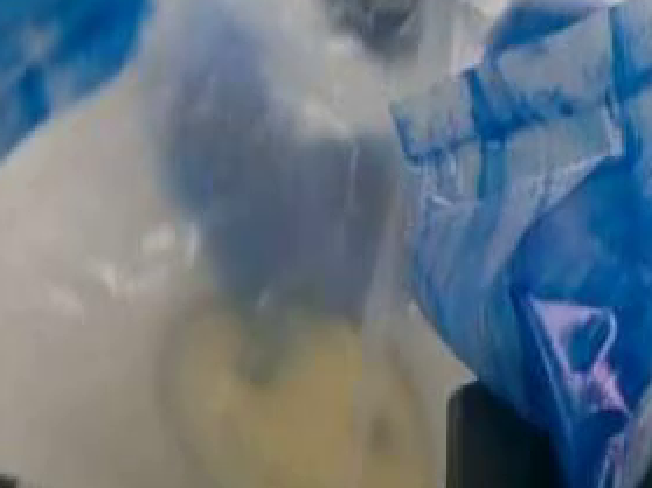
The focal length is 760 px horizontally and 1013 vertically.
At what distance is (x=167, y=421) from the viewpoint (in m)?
0.319

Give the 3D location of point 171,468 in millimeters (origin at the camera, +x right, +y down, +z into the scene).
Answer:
(-62, 69, 320)

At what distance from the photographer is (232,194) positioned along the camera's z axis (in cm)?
29.3

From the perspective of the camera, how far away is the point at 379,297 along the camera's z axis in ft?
0.883

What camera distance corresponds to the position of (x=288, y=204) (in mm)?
282

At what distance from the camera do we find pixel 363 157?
0.265m

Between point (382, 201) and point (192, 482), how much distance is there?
0.402 ft

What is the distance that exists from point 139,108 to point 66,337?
0.082 metres

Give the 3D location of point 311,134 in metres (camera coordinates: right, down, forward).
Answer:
(-0.004, -0.028, 0.273)

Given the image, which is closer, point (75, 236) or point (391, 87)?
point (391, 87)

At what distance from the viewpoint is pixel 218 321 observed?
0.303 m

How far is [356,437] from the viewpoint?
28.4cm

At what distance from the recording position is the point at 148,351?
32.0 cm

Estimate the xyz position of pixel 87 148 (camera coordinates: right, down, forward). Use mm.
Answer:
(-92, -27, 327)

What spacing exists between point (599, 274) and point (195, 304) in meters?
0.225

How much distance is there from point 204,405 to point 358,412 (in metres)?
0.067

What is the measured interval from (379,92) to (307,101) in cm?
2.7

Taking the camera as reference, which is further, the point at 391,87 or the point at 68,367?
the point at 68,367

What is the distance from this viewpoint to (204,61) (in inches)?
11.53

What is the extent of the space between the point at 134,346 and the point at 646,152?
257mm
